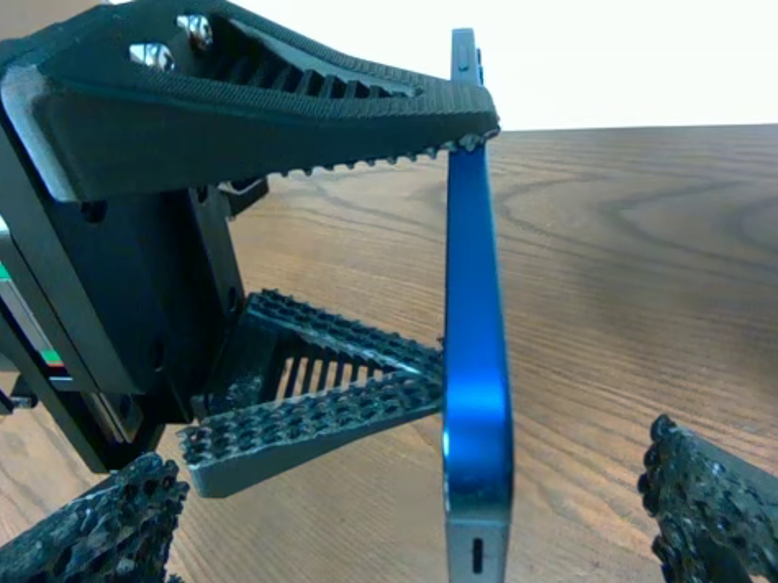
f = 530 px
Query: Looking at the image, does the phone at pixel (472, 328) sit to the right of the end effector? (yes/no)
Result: yes
